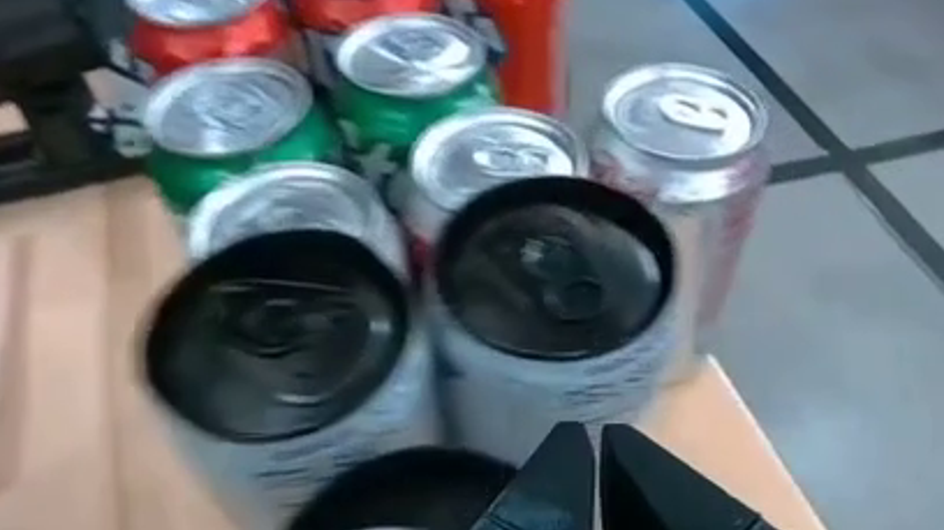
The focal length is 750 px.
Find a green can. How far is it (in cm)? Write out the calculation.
Pixel: (234, 119)
Endpoints: (152, 153), (312, 98)
Apparent size = √((312 - 152)² + (153 - 98)²) = 169 px
Physical size ≈ 5.5 cm
Distance from the camera = focal length · physical size / apparent size = 750 · 5.5 / 169 = 24.4 cm
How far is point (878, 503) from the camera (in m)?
1.348
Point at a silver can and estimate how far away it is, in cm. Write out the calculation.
Pixel: (554, 255)
Endpoints: (435, 331), (671, 304)
Apparent size = √((671 - 435)² + (331 - 304)²) = 238 px
Physical size ≈ 5.0 cm
Distance from the camera = focal length · physical size / apparent size = 750 · 5.0 / 238 = 15.8 cm
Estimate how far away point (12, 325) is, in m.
0.534
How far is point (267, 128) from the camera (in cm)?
24.6
